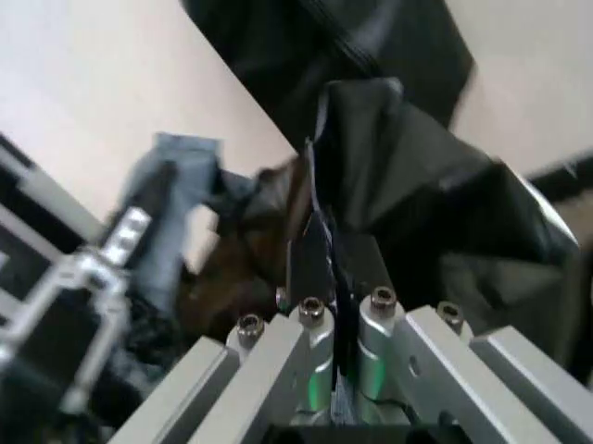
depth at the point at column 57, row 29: 17 in
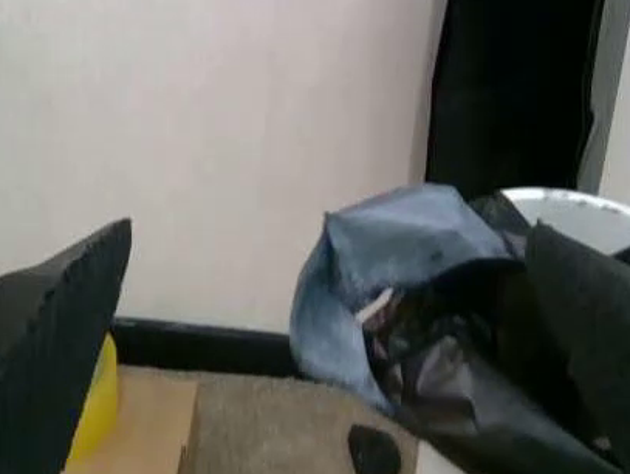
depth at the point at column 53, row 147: 20 in
